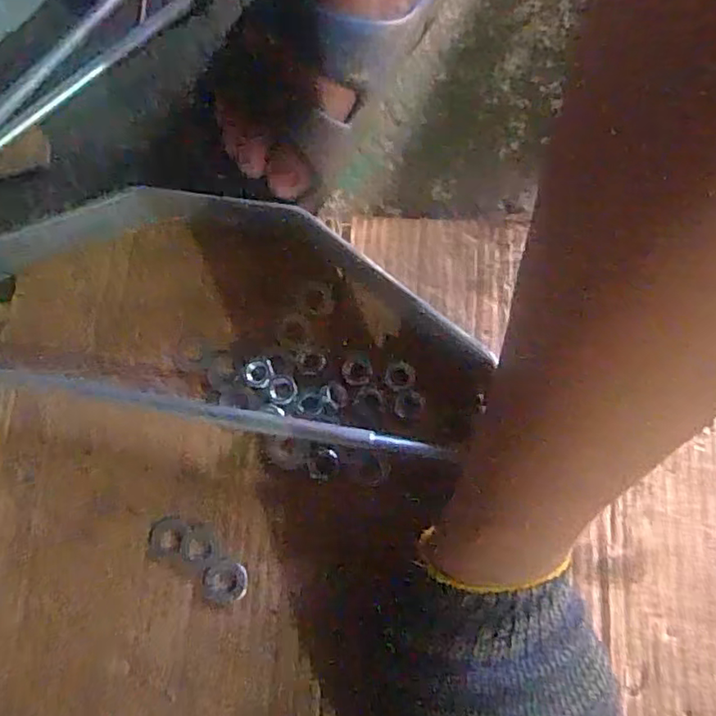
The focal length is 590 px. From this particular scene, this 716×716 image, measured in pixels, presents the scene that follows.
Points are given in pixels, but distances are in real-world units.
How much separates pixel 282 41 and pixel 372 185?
110mm

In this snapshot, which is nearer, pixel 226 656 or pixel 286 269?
pixel 226 656

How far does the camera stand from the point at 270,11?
393mm

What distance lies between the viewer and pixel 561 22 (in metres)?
0.455

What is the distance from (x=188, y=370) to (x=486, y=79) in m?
0.306

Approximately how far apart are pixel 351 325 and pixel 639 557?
22.7 cm

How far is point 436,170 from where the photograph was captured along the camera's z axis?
0.424 m

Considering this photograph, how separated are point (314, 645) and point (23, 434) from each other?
227 millimetres

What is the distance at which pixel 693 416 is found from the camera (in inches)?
6.84

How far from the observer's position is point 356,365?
38.3 cm

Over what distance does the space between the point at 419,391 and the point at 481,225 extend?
12.6 cm

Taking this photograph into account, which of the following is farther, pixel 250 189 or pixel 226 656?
pixel 250 189

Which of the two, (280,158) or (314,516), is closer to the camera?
(314,516)

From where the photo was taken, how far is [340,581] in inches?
13.87

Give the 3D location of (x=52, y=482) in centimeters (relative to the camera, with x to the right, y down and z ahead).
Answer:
(-19.4, 7.9, 37.3)

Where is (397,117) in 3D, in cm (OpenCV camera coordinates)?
(2.9, -17.7, 43.4)

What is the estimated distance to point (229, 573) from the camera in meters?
0.361

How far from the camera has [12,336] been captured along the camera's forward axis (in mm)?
396

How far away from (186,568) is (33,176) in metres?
0.301

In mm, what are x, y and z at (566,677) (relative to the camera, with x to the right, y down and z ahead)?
(95, 146, 269)

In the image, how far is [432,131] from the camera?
17.05 inches
